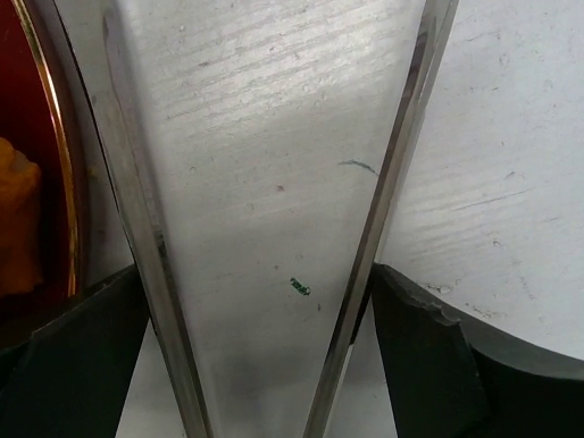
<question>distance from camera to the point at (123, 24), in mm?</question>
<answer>about 135 mm</answer>
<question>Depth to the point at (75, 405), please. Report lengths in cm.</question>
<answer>about 9.4 cm</answer>
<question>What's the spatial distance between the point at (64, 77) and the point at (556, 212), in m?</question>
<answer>about 0.160 m</answer>
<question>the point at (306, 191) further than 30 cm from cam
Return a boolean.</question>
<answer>false</answer>
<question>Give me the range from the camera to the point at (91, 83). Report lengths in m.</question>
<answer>about 0.135 m</answer>
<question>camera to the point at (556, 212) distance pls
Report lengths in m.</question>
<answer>about 0.145 m</answer>
